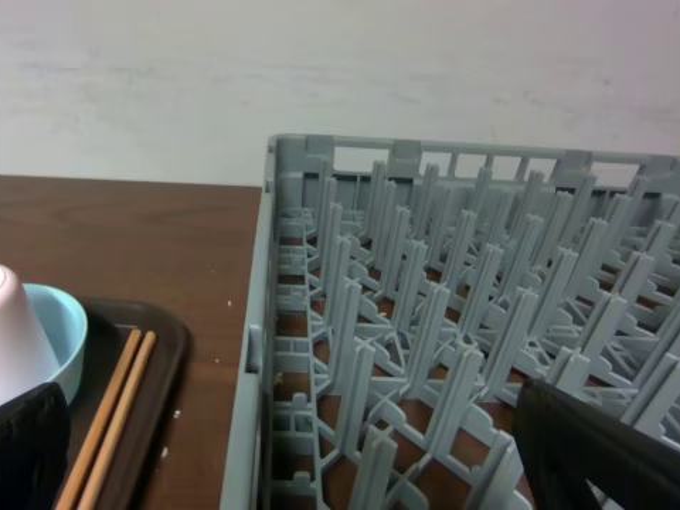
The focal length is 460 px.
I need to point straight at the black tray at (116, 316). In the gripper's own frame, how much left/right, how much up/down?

left 0.133 m, then down 0.128 m

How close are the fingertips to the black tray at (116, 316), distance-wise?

0.303 m

